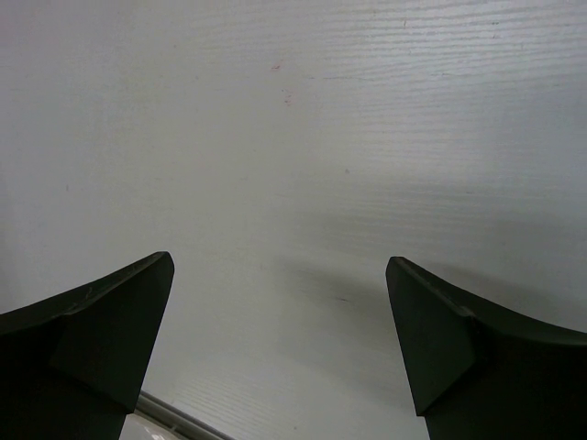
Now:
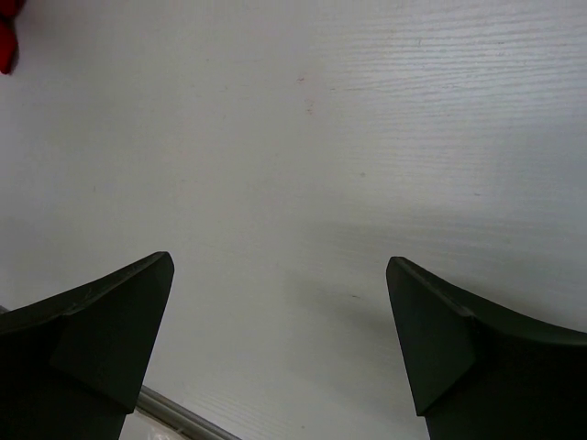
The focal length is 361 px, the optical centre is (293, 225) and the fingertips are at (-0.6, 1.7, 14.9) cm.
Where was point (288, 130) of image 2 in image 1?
[264, 123]
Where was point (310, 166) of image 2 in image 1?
[290, 160]
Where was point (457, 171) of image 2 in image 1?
[447, 165]
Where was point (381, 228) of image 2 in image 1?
[369, 219]
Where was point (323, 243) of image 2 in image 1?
[310, 235]
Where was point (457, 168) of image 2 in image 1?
[447, 161]
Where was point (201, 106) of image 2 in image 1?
[172, 99]
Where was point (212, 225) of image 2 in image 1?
[192, 224]
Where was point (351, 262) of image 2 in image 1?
[341, 251]
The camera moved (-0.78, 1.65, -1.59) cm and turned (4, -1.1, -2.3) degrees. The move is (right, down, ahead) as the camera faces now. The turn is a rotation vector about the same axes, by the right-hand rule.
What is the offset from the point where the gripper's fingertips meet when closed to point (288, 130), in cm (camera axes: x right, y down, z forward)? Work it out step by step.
Match in image 1: (264, 123)
Lens distortion: small
Without the rotation = (264, 123) rotated by (-4, 1.1, 2.3) degrees = (275, 149)
Disparity in y = 149 - 130 = 19 px
Pixels from centre = 149 - 225 = -76 px
Depth = (focal length * move down - pixels from centre * move ahead) / disparity = (361 * 1.65 - (-76) * (-1.59)) / 19 = (595.65 - 120.84) / 19 = 474.81 / 19 = 25.0 cm
Right of the camera = (x - centre x) * depth / focal length = (288 - 293) * 25.0 / 361 = -0.3 cm
Down from the camera = (y - centre y) * depth / focal length = (130 - 225) * 25.0 / 361 = -6.6 cm
From the fingertips = (right, down, depth) - fingertips = (-0.3, -6.6, 25.0) - (-0.6, 1.7, 14.9) = (0.3, -8.3, 10.1) cm
Would the fingertips close on that exact spot? no
